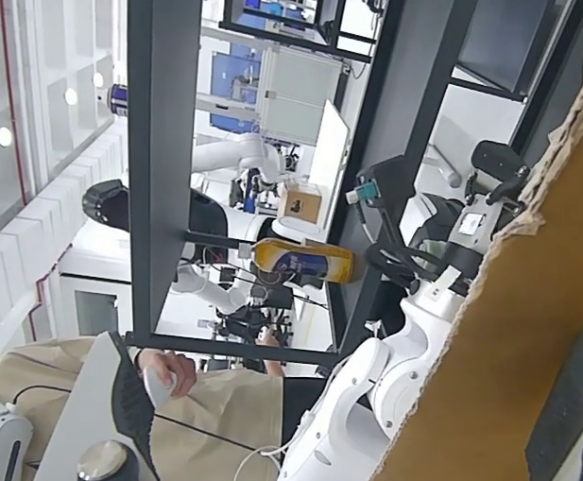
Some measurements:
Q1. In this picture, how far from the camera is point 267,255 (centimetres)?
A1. 82.3 centimetres

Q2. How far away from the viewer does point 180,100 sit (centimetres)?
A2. 71.6 centimetres

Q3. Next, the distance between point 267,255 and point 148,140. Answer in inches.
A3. 12.2 inches

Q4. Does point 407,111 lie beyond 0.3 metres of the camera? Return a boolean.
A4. true

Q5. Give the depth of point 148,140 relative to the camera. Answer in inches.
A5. 22.9 inches

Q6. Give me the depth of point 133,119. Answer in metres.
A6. 0.571 metres

